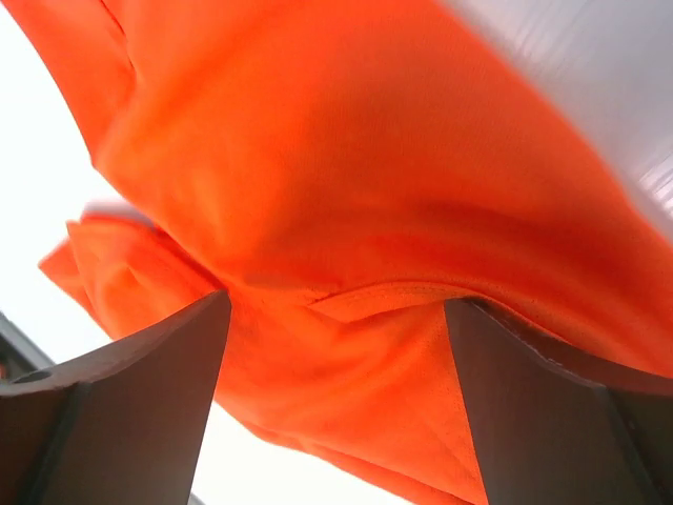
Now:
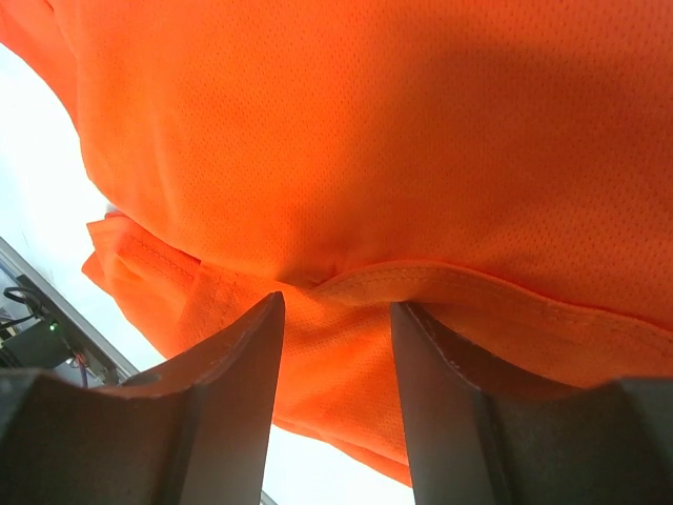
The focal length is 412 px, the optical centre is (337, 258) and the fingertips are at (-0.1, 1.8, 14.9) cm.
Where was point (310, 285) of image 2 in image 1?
[312, 301]
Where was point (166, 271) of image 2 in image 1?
[175, 285]
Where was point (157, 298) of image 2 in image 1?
[148, 309]
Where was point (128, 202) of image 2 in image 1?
[165, 215]
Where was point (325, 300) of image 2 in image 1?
[328, 318]
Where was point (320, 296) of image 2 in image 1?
[322, 313]
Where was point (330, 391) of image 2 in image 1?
[336, 403]
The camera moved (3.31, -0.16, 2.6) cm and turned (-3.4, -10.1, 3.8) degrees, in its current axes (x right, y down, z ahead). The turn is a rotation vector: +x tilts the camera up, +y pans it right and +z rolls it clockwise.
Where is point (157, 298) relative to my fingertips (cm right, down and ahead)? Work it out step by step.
Same point in image 1: (148, 309)
Lens distortion: small
Without the rotation = (148, 309) rotated by (3.4, 10.1, -3.8) degrees = (234, 291)
Shift in x = 234 − 157 = 77 px
Pixels from centre = 234 − 337 = -103 px
Depth = (focal length × move right − pixels from centre × move ahead) ÷ shift = (412 × 3.31 − (-103) × 2.6) ÷ 77 = (1363.72 − (-267.8)) ÷ 77 = 1631.52 ÷ 77 = 21.2 cm
Right of the camera = (x − centre x) × depth ÷ focal length = (157 − 337) × 21.2 ÷ 412 = -9.3 cm
Down from the camera = (y − centre y) × depth ÷ focal length = (298 − 258) × 21.2 ÷ 412 = 2.1 cm
Offset = (right, down, depth) − fingertips = (-9.3, 2.1, 21.2) − (-0.1, 1.8, 14.9) = (-9.2, 0.3, 6.3) cm
Between the fingers? no
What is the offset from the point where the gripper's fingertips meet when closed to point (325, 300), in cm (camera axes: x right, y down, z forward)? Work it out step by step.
Same point in image 1: (328, 318)
Lens distortion: small
Without the rotation = (328, 318) rotated by (3.4, 10.1, -3.8) degrees = (404, 292)
Shift in x = 404 − 325 = 79 px
Pixels from centre = 404 − 337 = 67 px
Depth = (focal length × move right − pixels from centre × move ahead) ÷ shift = (412 × 3.31 − 67 × 2.6) ÷ 79 = (1363.72 − 174.2) ÷ 79 = 1189.52 ÷ 79 = 15.1 cm
Right of the camera = (x − centre x) × depth ÷ focal length = (325 − 337) × 15.1 ÷ 412 = -0.4 cm
Down from the camera = (y − centre y) × depth ÷ focal length = (300 − 258) × 15.1 ÷ 412 = 1.5 cm
Offset = (right, down, depth) − fingertips = (-0.4, 1.5, 15.1) − (-0.1, 1.8, 14.9) = (-0.3, -0.3, 0.2) cm
Between the fingers? yes
